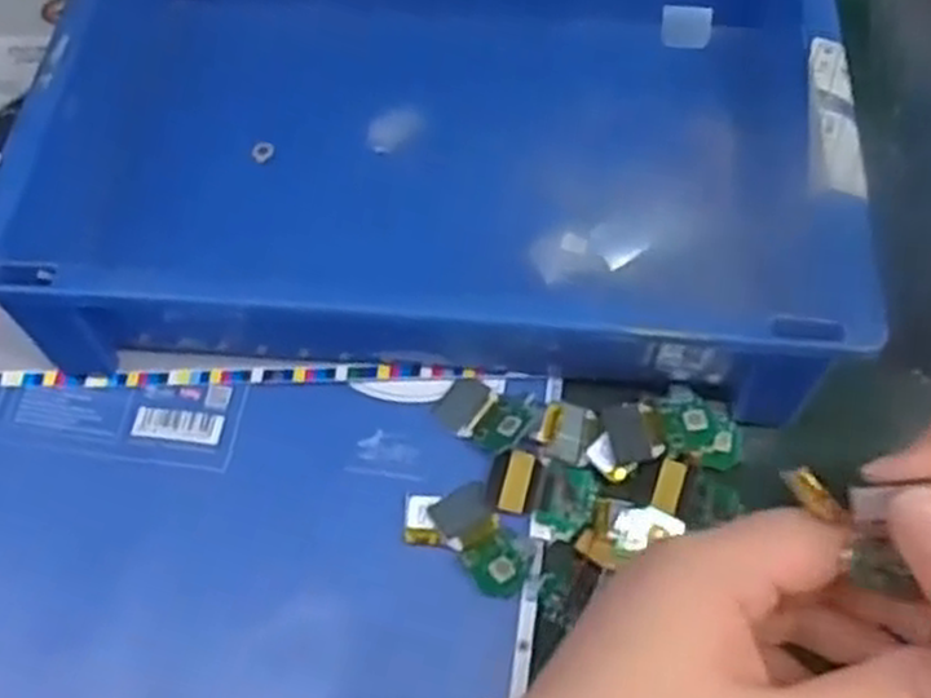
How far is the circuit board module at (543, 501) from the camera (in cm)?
35.4
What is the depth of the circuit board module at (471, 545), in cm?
35.0
